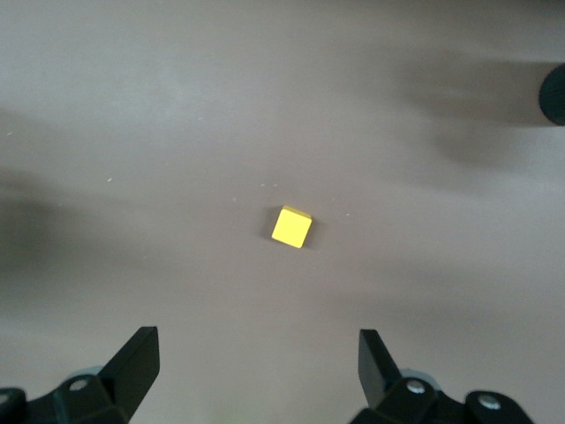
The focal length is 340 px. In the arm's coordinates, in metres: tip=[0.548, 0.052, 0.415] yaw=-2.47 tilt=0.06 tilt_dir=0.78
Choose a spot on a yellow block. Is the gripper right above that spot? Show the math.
Yellow block: at (293, 223)
Spot straight below the gripper: (291, 220)
Error right in the picture ~ 0.003 m
Error up in the picture ~ -0.004 m
Picture right, in the arm's axes = (cos(yaw), sin(yaw)) = (cos(-2.47), sin(-2.47)) = (-0.783, -0.622)
Picture up, in the arm's axes = (-sin(yaw), cos(yaw)) = (0.622, -0.783)
Move = error right * picture right + error up * picture up = 0.003 * (-0.783, -0.622) + (-0.004) * (0.622, -0.783) = (-0.005, 0.001) m
New position = tip + move = (0.548, 0.052) + (-0.005, 0.001) = (0.543, 0.053) m
Distance to move = sqrt((-0.005)**2 + 0.001**2) = 0.005 m
Lined up (within 0.02 m)? 0.005 < 0.02, so yes
